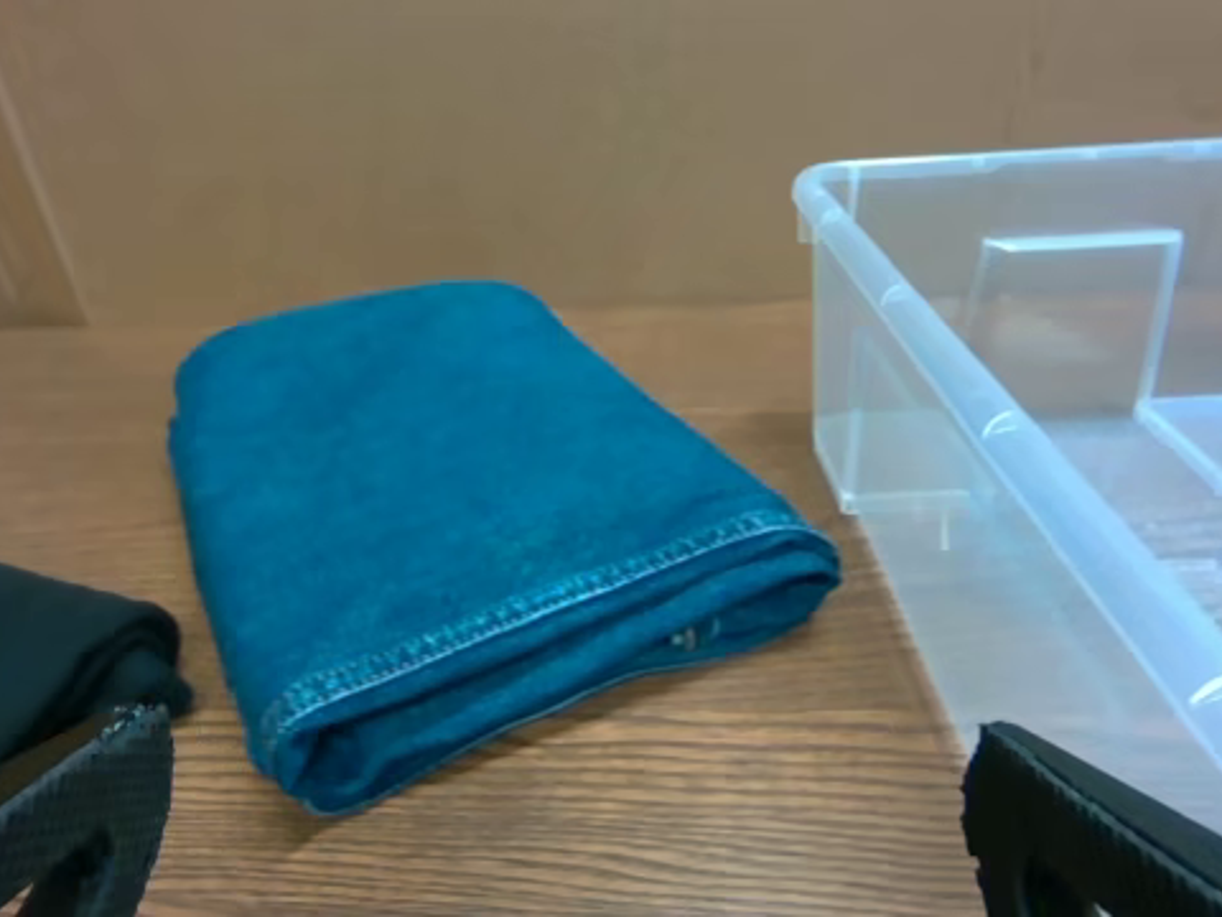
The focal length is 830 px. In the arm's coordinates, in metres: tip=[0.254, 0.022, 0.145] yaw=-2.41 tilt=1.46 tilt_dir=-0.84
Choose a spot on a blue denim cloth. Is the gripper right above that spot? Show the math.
Blue denim cloth: pixel (487, 546)
Going straight down, the gripper lands: below the picture
Error right in the picture: about -0.033 m
Error up in the picture: about 0.168 m
Picture right, in the arm's axes = (cos(yaw), sin(yaw)) = (cos(-2.41), sin(-2.41)) = (-0.744, -0.668)
Picture up, in the arm's axes = (-sin(yaw), cos(yaw)) = (0.668, -0.744)
Move = error right * picture right + error up * picture up = -0.033 * (-0.744, -0.668) + 0.168 * (0.668, -0.744) = (0.137, -0.103) m
Target = tip + move = (0.254, 0.022) + (0.137, -0.103) = (0.391, -0.081) m
Distance to move = sqrt(0.137^2 + (-0.103)^2) = 0.171 m
Lined up (within 0.02 m)? 0.171 >= 0.02, so no
